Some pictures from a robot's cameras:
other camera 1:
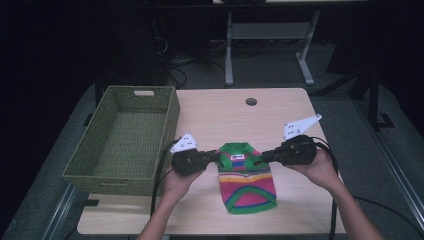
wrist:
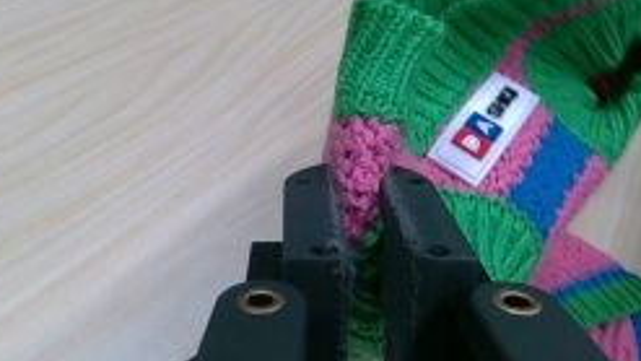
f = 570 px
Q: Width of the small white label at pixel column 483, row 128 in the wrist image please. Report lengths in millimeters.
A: 13 millimetres
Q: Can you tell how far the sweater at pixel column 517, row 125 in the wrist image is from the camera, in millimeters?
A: 131 millimetres
